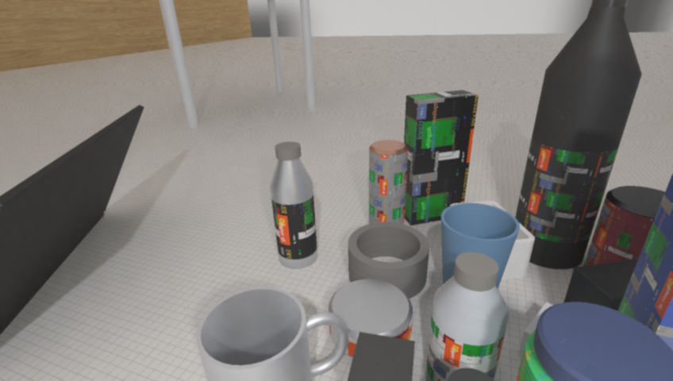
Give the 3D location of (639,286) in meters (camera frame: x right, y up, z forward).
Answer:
(0.194, -0.062, 0.236)

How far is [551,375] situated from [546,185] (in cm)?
30.1

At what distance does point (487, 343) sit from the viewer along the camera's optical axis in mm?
271

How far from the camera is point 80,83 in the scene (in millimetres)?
1947

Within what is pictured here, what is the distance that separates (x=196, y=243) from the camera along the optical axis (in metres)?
0.545

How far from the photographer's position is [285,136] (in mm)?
1001

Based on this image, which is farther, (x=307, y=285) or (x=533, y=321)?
(x=307, y=285)

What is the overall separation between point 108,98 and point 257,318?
1.600 metres

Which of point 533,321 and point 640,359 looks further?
point 533,321

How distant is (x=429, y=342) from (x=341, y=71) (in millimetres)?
1895

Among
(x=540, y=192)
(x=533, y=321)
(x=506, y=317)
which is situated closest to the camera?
(x=506, y=317)

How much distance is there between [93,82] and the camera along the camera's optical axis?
1.982 m

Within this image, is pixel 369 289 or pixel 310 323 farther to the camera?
pixel 369 289

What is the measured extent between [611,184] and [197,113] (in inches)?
45.98

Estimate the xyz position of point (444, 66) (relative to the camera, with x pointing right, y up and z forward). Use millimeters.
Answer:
(605, 694, 2062)

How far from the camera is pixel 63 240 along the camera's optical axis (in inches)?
18.56

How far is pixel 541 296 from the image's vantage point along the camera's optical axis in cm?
42.2

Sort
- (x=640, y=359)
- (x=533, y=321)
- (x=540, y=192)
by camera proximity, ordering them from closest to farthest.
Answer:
(x=640, y=359) < (x=533, y=321) < (x=540, y=192)

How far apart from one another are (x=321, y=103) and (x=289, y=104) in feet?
0.380

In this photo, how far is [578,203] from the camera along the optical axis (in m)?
0.422

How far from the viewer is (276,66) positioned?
1505 mm

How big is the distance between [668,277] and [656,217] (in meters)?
0.041

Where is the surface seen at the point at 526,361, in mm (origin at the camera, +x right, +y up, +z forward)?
(103, -93, 200)
